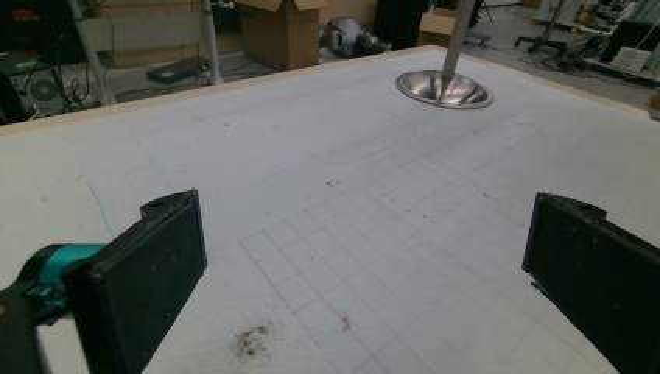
Question: Pixel (472, 184) and pixel (628, 155): which one is nearer to the camera?
Answer: Pixel (472, 184) sits closer.

Question: How far does pixel (638, 41) sit from pixel (156, 326)? No need to be exact.
Answer: Approximately 394 centimeters.

Question: Depth comparison between pixel (229, 30) and pixel (156, 326): which is farther?
Answer: Pixel (229, 30) is farther.

Question: Say the depth of pixel (165, 109). No need to be exact.
Answer: Looks like 42 centimeters.

